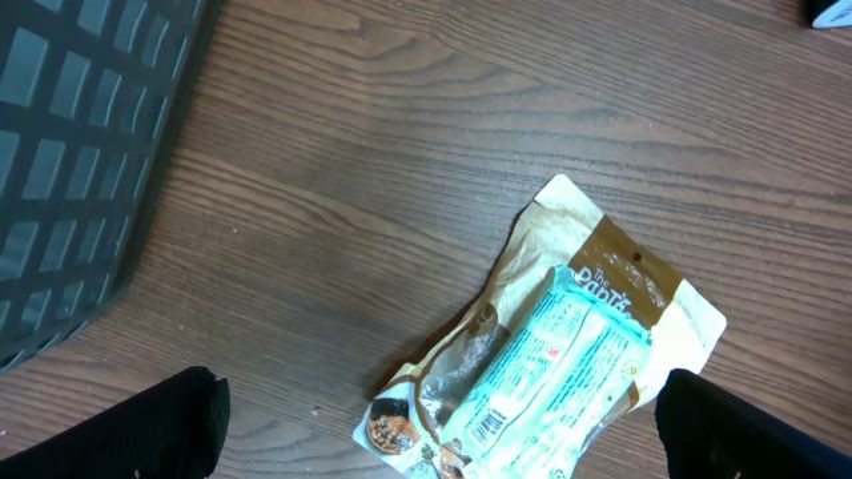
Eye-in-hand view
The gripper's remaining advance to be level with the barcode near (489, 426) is 4.4 inches.
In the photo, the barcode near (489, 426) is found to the right of the gripper.
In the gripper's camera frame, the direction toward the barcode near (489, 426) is down.
